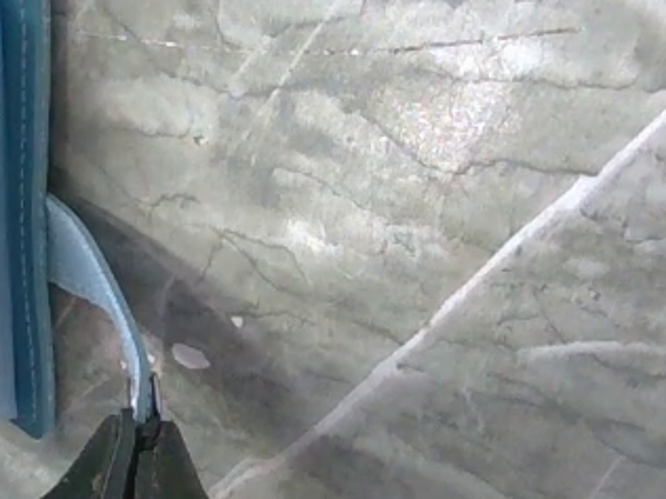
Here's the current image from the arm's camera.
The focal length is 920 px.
Question: Compare the spot at 485,215 with the spot at 135,213: which one is closer to the camera? Return JSON.
Answer: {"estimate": "spot at 485,215"}

Question: Estimate the extra distance from the camera to the spot at 68,177 compared with the spot at 447,333. I need it in cm. Return JSON.
Answer: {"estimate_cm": 2.6}

Question: Check whether the distance from the camera to the spot at 289,481 exceeds 30 cm. Return JSON.
Answer: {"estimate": false}

Question: What depth does the camera see the spot at 104,291 at (cm)? Return JSON.
Answer: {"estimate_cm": 16.7}

Question: What's the range from the camera to the spot at 266,253 (cm)? Return JSON.
Answer: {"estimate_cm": 15.4}

